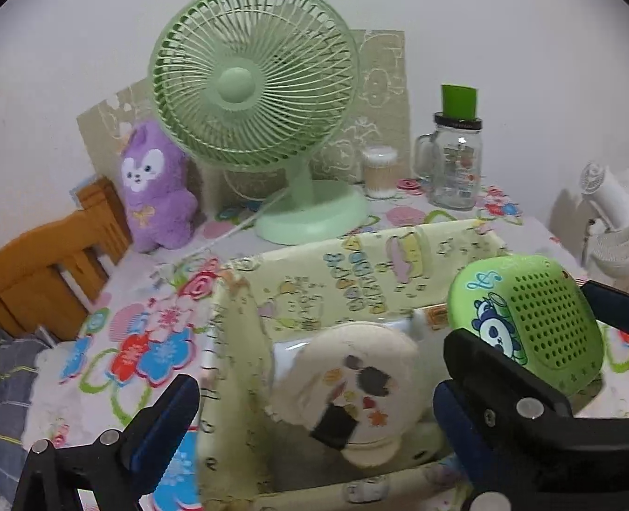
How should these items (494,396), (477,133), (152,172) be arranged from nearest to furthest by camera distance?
1. (494,396)
2. (477,133)
3. (152,172)

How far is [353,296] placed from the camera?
211 mm

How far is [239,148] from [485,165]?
494 mm

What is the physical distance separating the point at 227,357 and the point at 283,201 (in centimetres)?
31.4

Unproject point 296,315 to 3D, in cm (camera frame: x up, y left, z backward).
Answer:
(-4.6, 1.4, -21.5)

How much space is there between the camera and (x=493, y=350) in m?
0.070

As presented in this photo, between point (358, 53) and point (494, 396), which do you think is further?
point (358, 53)

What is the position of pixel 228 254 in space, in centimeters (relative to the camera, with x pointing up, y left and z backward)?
(0.3, 11.8, -38.3)

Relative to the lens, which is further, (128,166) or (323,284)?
(128,166)

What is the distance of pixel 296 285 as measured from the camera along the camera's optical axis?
0.200 metres

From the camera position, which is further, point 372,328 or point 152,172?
point 152,172

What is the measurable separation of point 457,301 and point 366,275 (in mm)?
105

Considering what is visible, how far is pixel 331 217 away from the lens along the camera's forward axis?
1.246ft

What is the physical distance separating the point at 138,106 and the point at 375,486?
1.867 ft

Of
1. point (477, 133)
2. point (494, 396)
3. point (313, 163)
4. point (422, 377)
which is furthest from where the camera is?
point (313, 163)

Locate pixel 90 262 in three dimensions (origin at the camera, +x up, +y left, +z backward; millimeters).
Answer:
(6, 508, -507)

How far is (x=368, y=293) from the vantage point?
0.695ft

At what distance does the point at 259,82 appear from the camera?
218 millimetres

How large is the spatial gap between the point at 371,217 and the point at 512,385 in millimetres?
359

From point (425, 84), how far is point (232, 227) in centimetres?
41.6

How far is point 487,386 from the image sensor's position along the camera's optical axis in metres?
0.062

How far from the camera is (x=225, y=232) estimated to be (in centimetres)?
43.4

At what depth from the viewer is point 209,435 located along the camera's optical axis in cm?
9.6
